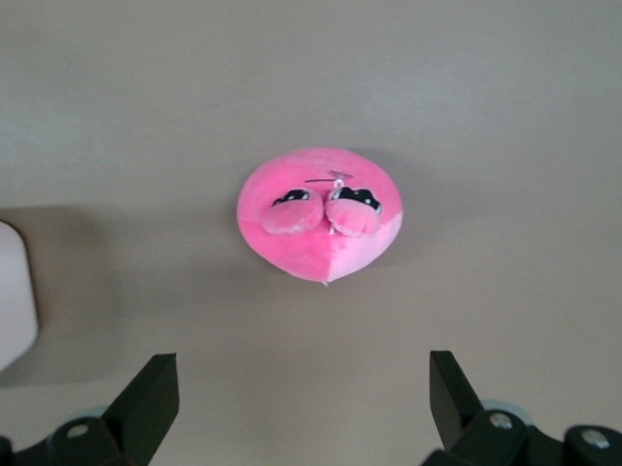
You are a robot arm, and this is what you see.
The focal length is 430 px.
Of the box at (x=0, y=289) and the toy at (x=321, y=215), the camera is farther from the box.
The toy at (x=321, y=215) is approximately 0.17 meters in width.
